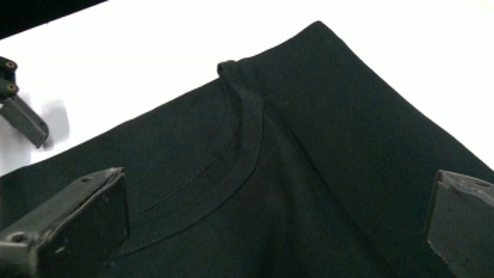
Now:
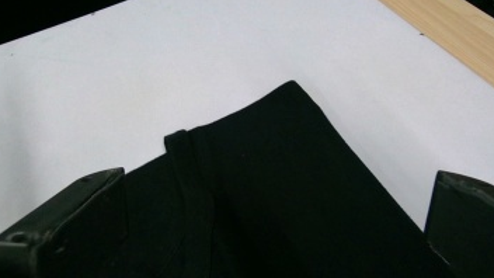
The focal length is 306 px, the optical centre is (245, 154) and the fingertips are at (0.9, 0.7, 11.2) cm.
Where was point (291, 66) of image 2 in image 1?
[316, 7]
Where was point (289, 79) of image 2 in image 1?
[316, 19]
